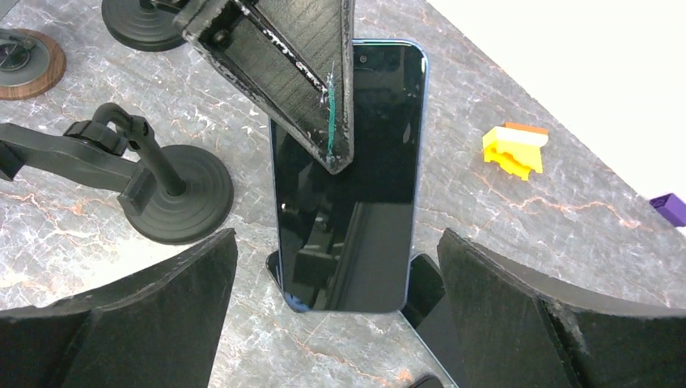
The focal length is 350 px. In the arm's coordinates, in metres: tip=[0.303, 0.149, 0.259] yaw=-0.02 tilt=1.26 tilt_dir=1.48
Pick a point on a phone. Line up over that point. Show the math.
Phone: at (346, 210)
Spot straight below the gripper: (324, 251)
Error right in the image: about 0.009 m
Error up in the image: about 0.017 m
Image right, in the arm's axes = (cos(yaw), sin(yaw)) = (cos(-0.02), sin(-0.02)) = (1.000, -0.020)
Image up, in the arm's axes = (-sin(yaw), cos(yaw)) = (0.020, 1.000)
Move = error right * image right + error up * image up = 0.009 * (1.000, -0.020) + 0.017 * (0.020, 1.000) = (0.009, 0.017) m
New position = tip + move = (0.303, 0.149) + (0.009, 0.017) = (0.312, 0.166) m
Length of the move = sqrt(0.009^2 + 0.017^2) = 0.019 m
Lined up to begin with (within 0.02 m)? 0.019 < 0.02, so yes
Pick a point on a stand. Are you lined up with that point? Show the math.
Stand: at (175, 186)
Spot straight below the gripper: (324, 251)
Error right in the image: about -0.126 m
Error up in the image: about 0.096 m
Image right, in the arm's axes = (cos(yaw), sin(yaw)) = (cos(-0.02), sin(-0.02)) = (1.000, -0.020)
Image up, in the arm's axes = (-sin(yaw), cos(yaw)) = (0.020, 1.000)
Move = error right * image right + error up * image up = -0.126 * (1.000, -0.020) + 0.096 * (0.020, 1.000) = (-0.124, 0.099) m
New position = tip + move = (0.303, 0.149) + (-0.124, 0.099) = (0.179, 0.248) m
Length of the move = sqrt((-0.124)^2 + 0.099^2) = 0.159 m
Lined up (within 0.02 m)? 0.159 >= 0.02, so no
